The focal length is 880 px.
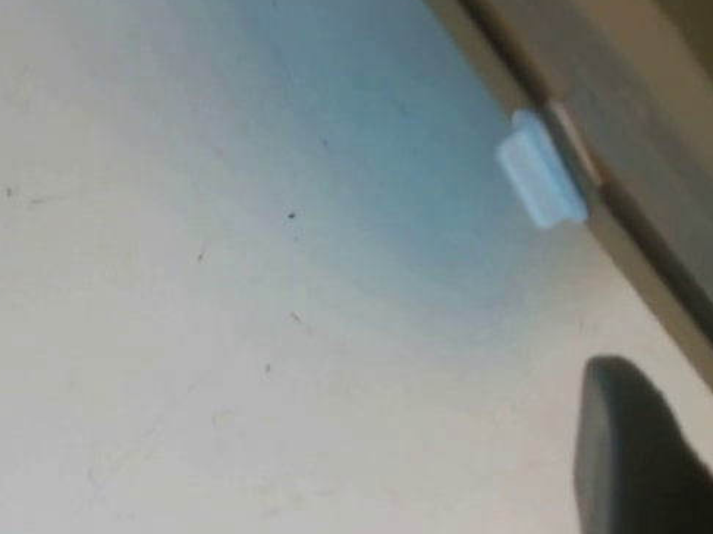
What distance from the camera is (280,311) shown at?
1.218 feet

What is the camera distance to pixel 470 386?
383mm

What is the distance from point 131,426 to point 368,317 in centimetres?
10.6

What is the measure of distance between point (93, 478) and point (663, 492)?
0.993ft

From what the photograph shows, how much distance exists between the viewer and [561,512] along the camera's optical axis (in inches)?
14.98

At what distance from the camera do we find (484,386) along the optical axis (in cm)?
38.4

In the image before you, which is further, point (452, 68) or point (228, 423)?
point (452, 68)

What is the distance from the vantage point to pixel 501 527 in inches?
14.71

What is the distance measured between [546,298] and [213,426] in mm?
157

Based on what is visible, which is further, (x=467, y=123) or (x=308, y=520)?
(x=467, y=123)

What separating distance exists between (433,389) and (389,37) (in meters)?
0.162

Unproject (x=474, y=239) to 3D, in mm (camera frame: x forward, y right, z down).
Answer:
(397, 53, -12)

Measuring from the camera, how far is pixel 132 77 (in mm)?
376

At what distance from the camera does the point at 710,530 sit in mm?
65

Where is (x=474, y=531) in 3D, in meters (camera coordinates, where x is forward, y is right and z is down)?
(0.371, 0.049, 0.110)

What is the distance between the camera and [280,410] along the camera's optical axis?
1.192 feet

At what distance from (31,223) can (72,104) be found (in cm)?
5.3

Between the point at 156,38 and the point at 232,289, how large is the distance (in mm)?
114

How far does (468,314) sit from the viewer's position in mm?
389

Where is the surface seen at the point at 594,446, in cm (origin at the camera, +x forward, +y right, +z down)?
(10.6, 2.8, 2.1)
